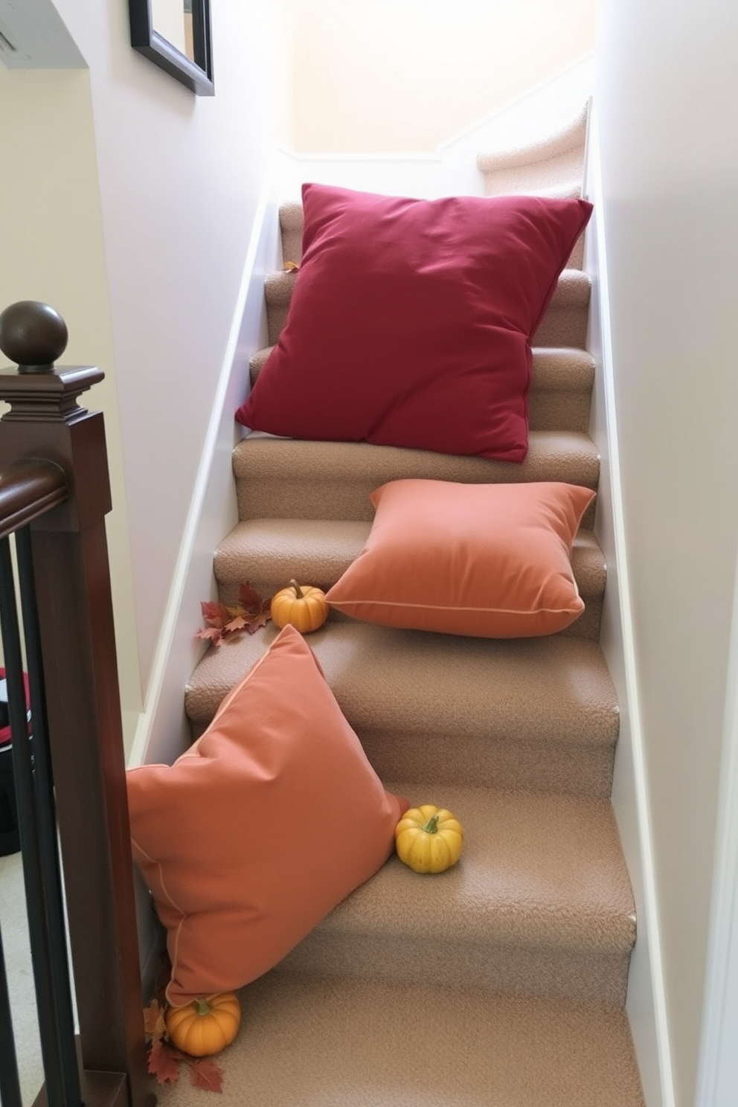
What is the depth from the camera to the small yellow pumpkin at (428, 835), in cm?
156.0
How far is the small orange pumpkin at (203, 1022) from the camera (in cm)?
143.9
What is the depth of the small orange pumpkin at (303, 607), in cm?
192.6
